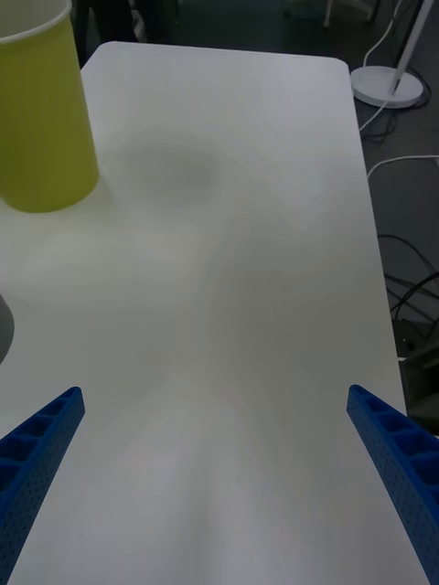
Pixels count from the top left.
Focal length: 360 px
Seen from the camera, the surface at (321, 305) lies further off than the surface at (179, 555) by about 13.4 centimeters.
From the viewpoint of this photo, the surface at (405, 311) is 136.0 centimeters away.
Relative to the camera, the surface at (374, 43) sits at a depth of 271.6 centimeters.
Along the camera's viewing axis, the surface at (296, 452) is 35.0 centimeters out.
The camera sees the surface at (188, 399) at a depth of 38.1 centimeters.
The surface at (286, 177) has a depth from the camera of 58.8 centimeters.
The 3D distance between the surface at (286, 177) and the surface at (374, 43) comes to 294.6 centimeters.
